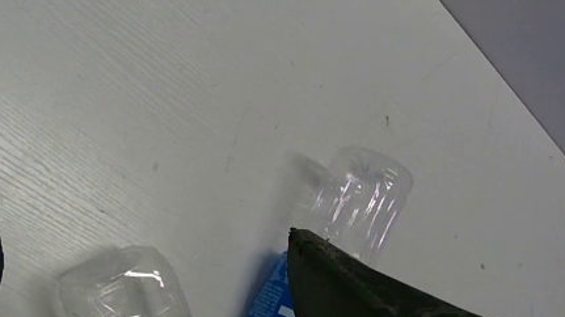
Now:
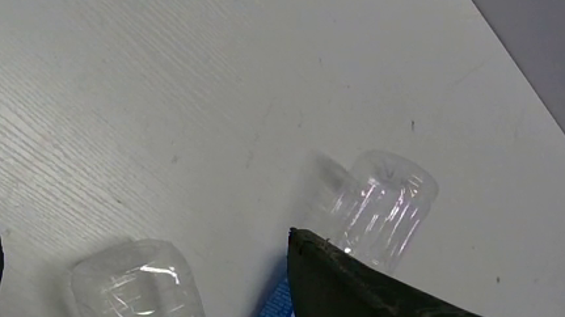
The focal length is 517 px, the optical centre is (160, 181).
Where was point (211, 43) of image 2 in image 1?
[184, 53]
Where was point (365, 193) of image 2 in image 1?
[343, 188]
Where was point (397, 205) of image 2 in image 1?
[374, 198]
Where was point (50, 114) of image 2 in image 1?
[29, 130]
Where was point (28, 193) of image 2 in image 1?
[12, 208]
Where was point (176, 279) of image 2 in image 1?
[161, 283]
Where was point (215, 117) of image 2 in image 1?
[192, 123]
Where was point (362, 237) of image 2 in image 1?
[342, 232]
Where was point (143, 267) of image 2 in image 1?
[128, 273]
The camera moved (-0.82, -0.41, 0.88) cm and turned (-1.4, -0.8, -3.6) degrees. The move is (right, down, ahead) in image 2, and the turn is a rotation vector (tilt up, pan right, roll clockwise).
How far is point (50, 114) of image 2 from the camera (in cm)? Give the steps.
Same point in image 1: (29, 130)
Lens distortion: small
Corrected for the turn = (29, 130) rotated by (1.4, 0.8, 3.6) degrees = (40, 110)
Parallax in x = 40 - 50 = -10 px
Pixels from centre = 40 - 160 = -120 px
Depth = (focal length × move right - pixels from centre × move ahead) / parallax = (517 × (-0.82) - (-120) × 0.88) / (-10) = (-423.94 - (-105.6)) / (-10) = -318.34 / (-10) = 31.8 cm
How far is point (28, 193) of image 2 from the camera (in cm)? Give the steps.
Same point in image 1: (12, 208)
Lens distortion: small
Corrected for the turn = (12, 208) rotated by (1.4, 0.8, 3.6) degrees = (19, 186)
Parallax in x = 19 - 28 = -9 px, too small to triangulate
Depth by eye ≈ 31.6 cm
